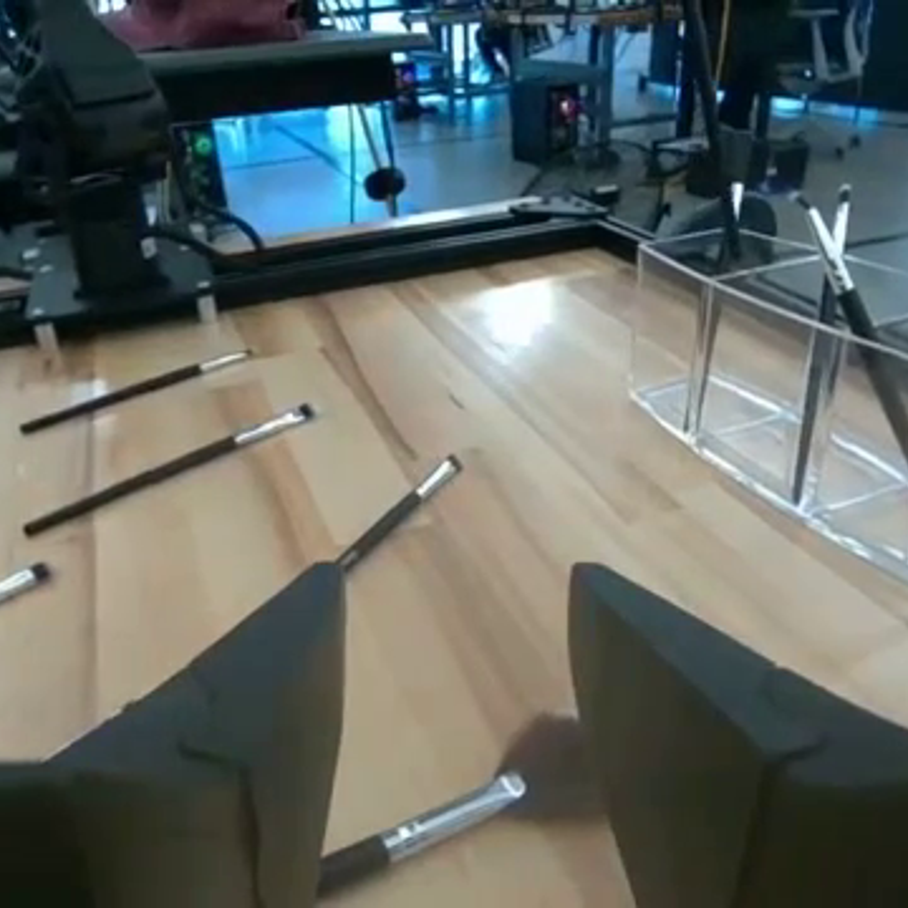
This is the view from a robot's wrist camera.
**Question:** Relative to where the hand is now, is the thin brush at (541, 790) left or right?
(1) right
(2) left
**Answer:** (1)

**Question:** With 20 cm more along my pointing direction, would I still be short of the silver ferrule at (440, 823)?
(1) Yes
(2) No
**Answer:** (2)

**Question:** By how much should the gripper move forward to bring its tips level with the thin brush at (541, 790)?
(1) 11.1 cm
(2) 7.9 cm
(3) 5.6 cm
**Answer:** (2)

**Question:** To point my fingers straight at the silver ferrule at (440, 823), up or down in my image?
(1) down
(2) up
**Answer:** (1)

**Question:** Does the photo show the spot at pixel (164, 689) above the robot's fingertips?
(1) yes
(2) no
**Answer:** (2)

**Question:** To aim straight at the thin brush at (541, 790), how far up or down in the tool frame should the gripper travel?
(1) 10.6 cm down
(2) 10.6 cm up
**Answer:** (1)

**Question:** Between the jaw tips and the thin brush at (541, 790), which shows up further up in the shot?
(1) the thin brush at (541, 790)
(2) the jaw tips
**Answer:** (2)

